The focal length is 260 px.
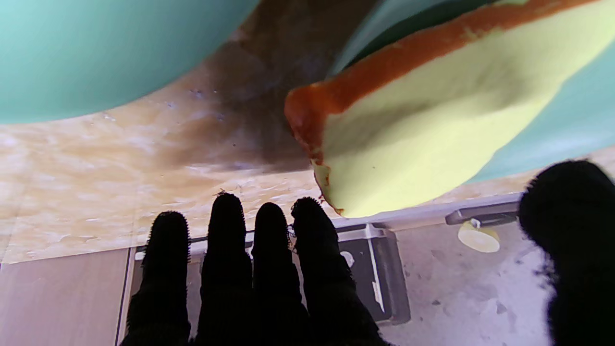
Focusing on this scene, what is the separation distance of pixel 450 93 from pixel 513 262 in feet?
1.126

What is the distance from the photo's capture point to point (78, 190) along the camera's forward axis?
177 millimetres

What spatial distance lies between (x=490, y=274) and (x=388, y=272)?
12.2 centimetres

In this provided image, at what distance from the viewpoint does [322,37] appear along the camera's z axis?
89 mm

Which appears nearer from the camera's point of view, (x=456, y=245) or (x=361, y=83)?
(x=361, y=83)

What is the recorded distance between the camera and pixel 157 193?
0.640 ft

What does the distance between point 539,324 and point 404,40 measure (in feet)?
1.281

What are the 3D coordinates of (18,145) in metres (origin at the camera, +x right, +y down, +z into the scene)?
(-0.132, -0.012, 0.122)

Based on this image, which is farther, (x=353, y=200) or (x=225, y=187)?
(x=225, y=187)

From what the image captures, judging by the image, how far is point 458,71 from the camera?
0.078m

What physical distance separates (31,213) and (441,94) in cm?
28.9

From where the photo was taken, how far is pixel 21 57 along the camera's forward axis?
67 millimetres

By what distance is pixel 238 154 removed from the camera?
15.7 cm

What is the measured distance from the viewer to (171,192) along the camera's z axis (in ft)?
0.651

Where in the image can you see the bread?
(433, 119)

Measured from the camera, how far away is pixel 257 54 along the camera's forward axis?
9.3cm

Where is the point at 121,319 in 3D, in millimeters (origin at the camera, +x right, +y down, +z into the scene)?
(-217, 185, 324)

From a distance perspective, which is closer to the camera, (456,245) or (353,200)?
(353,200)
